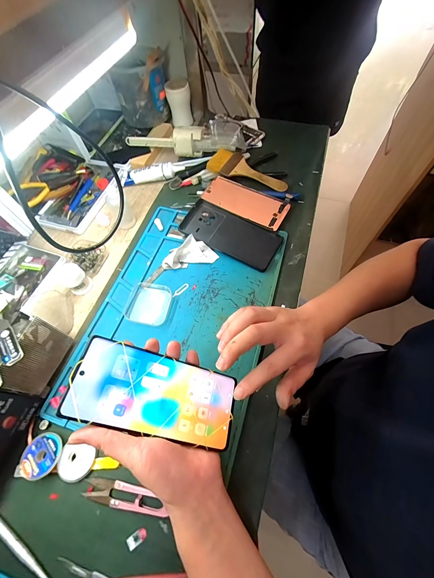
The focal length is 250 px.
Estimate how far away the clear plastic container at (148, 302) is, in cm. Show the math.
Edge pixels: (154, 284), (143, 324)
Real size across the line of sight ≈ 6.4 cm
Size in the image = √((154 − 143)² + (324 − 284)²) = 41 px
Depth = focal length × real size ÷ size in the image = 250 × 6.4 ÷ 41 = 39.0 cm
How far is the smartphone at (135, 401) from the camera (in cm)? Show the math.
Edge pixels: (69, 376), (232, 417)
Real size across the line of sight ≈ 16.7 cm
Size in the image = √((232 − 69)² + (417 − 376)²) = 168 px
Depth = focal length × real size ÷ size in the image = 250 × 16.7 ÷ 168 = 24.9 cm
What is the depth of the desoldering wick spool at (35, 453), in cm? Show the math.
Edge pixels: (51, 432), (29, 481)
Real size across the line of sight ≈ 6.3 cm
Size in the image = √((51 − 29)² + (481 − 432)²) = 54 px
Depth = focal length × real size ÷ size in the image = 250 × 6.3 ÷ 54 = 29.2 cm
